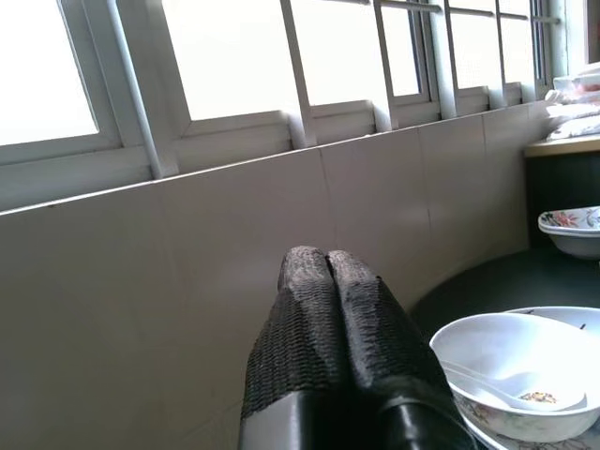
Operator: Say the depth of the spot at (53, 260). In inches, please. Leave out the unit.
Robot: 11.1
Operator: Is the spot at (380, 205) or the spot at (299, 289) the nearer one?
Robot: spot at (299, 289)
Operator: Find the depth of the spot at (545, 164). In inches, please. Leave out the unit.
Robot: 31.0
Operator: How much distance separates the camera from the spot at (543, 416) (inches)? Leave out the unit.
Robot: 10.2
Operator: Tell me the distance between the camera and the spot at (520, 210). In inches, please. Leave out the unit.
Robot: 32.0
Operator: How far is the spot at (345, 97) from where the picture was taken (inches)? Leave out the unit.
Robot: 23.8
